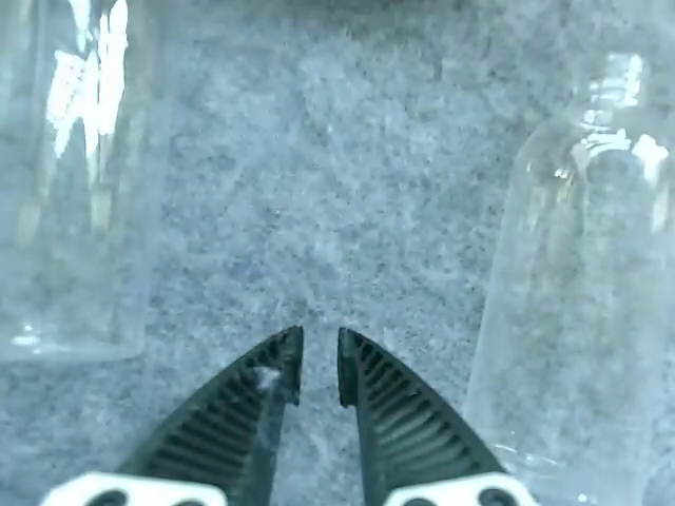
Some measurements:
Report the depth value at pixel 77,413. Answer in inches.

4.9 in.

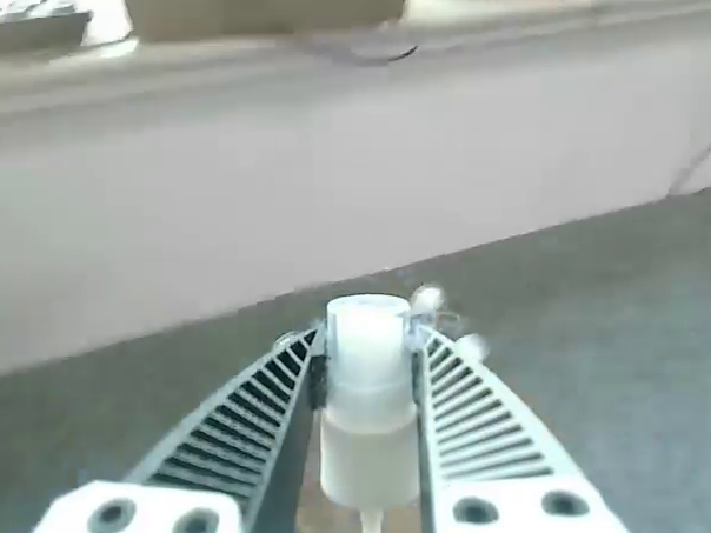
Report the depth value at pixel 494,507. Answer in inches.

2.9 in.

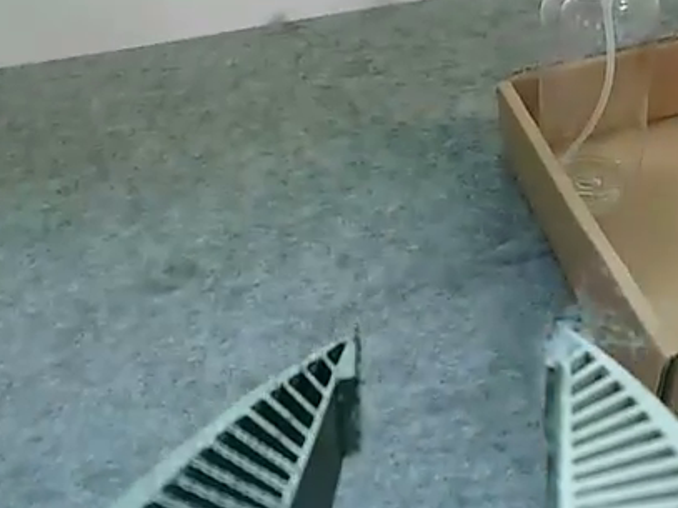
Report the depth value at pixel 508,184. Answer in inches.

12.9 in.

